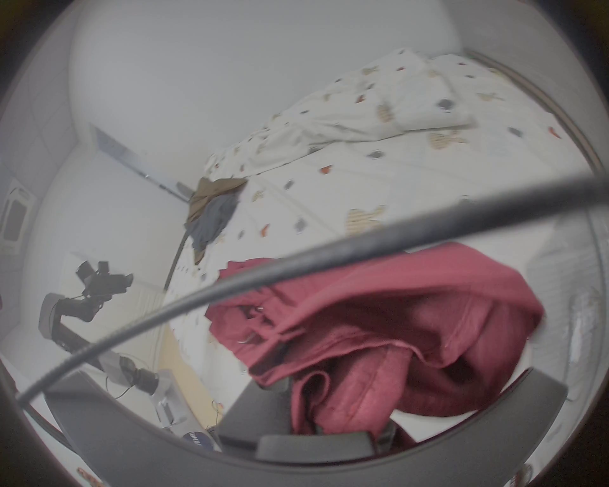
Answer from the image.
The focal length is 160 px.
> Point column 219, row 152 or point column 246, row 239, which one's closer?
point column 246, row 239
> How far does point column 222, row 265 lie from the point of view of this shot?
57.2 centimeters
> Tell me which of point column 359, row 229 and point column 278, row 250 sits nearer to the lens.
point column 359, row 229
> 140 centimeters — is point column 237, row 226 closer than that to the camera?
yes
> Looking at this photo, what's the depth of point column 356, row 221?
30.8 centimeters
